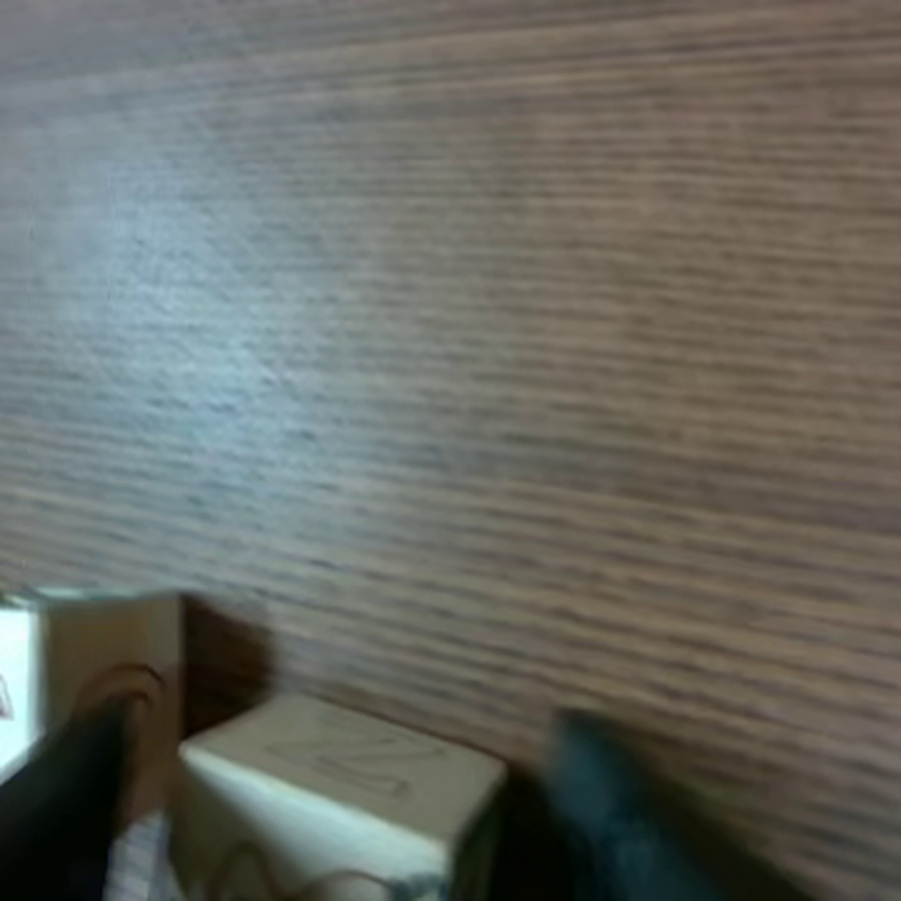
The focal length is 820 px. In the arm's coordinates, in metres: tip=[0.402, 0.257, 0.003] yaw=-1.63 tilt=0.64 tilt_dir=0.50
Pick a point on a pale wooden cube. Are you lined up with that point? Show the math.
Pale wooden cube: pixel (334, 804)
Where the gripper would land, going straight down: (337, 746)
Gap right in the image ≈ 0.006 m
Gap up in the image ≈ -0.002 m
Image right, in the arm's axes = (cos(yaw), sin(yaw)) = (cos(-1.63), sin(-1.63)) = (-0.059, -0.998)
Image up, in the arm's axes = (-sin(yaw), cos(yaw)) = (0.998, -0.059)
Move = gap right × image right + gap up × image up = 0.006 × (-0.059, -0.998) + (-0.002) × (0.998, -0.059) = (-0.002, -0.006) m
Target = tip + move = (0.402, 0.257) + (-0.002, -0.006) = (0.400, 0.251) m
Length of the move = √((-0.002)² + (-0.006)²) = 0.006 m
Lined up (within 0.02 m)? 0.006 < 0.02, so yes
